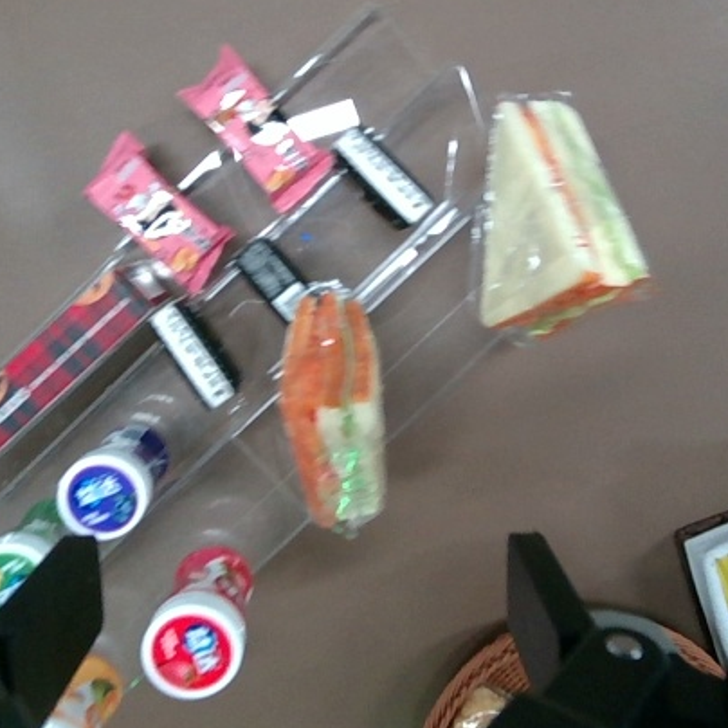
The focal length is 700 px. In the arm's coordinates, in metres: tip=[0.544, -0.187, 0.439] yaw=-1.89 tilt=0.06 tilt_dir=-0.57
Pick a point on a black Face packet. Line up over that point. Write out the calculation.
Black Face packet: at (384, 179)
Where the gripper would land: (331, 377)
Error right in the image ≈ 0.034 m
Error up in the image ≈ 0.111 m
Image right, in the arm's axes = (cos(yaw), sin(yaw)) = (cos(-1.89), sin(-1.89)) = (-0.314, -0.949)
Image up, in the arm's axes = (-sin(yaw), cos(yaw)) = (0.949, -0.314)
Move = error right × image right + error up × image up = 0.034 × (-0.314, -0.949) + 0.111 × (0.949, -0.314) = (0.095, -0.067) m
Target = tip + move = (0.544, -0.187) + (0.095, -0.067) = (0.639, -0.254) m
Length of the move = √(0.095² + (-0.067)²) = 0.116 m
Lined up to begin with (within 0.02 m)? 0.116 ≥ 0.02, so no
